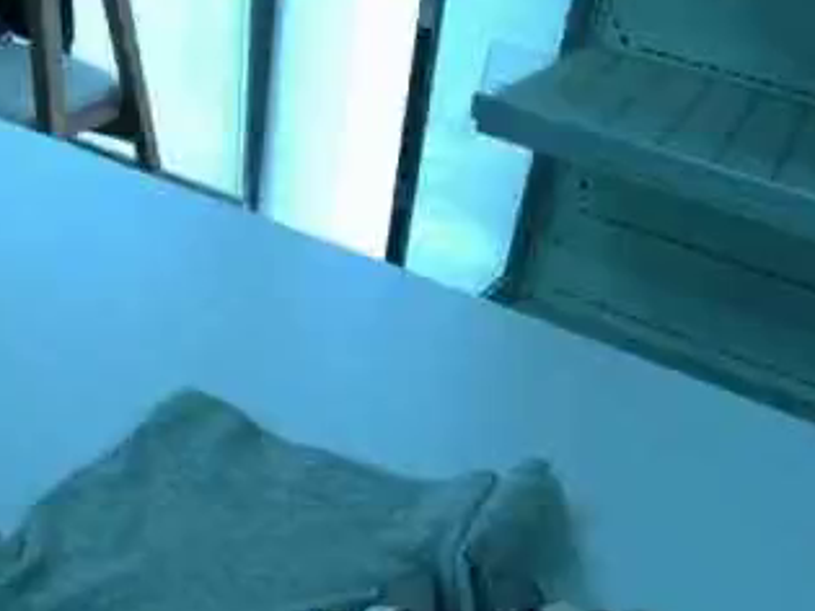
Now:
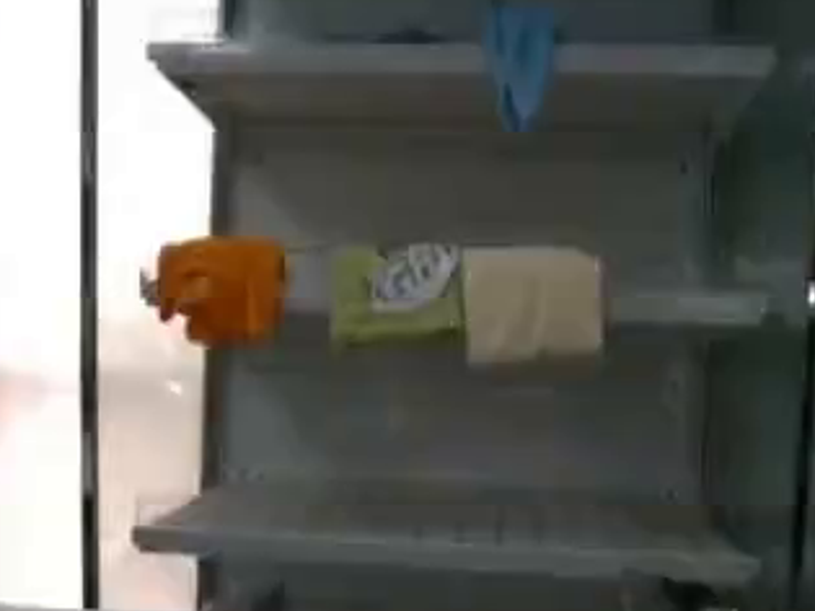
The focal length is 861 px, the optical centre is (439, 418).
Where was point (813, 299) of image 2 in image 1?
out of view
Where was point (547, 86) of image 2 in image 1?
out of view
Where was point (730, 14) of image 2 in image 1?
out of view
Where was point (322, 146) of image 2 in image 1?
out of view
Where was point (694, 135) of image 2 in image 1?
out of view
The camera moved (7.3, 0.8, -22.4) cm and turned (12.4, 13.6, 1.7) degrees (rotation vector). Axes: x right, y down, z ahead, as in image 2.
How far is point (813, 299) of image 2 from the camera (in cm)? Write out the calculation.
Match in image 1: out of view, so can't triangulate
Depth ≈ 106.8 cm
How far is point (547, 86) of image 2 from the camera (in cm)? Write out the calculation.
Match in image 1: out of view, so can't triangulate
Depth ≈ 123.7 cm
